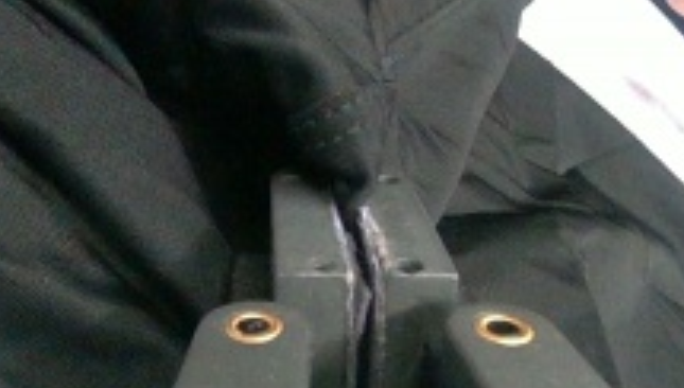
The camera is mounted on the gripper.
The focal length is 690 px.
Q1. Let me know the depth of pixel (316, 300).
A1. Approximately 8.2 centimeters.

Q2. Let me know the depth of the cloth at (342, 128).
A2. Approximately 10.3 centimeters.

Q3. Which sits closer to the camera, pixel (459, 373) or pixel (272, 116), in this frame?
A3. Pixel (459, 373).

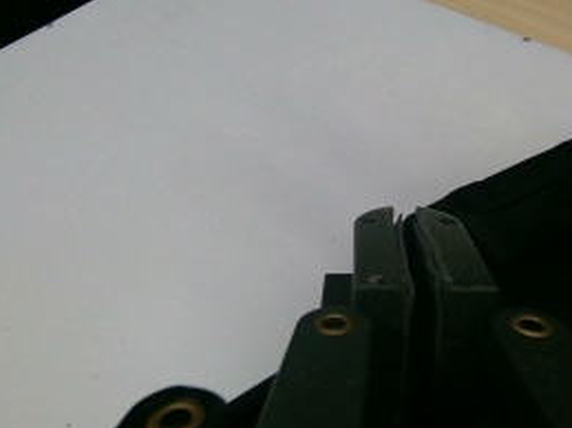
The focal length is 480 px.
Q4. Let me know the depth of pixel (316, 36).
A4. Approximately 22.5 centimeters.

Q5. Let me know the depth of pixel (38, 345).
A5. Approximately 15.6 centimeters.

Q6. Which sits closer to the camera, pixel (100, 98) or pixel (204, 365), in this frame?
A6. Pixel (204, 365).

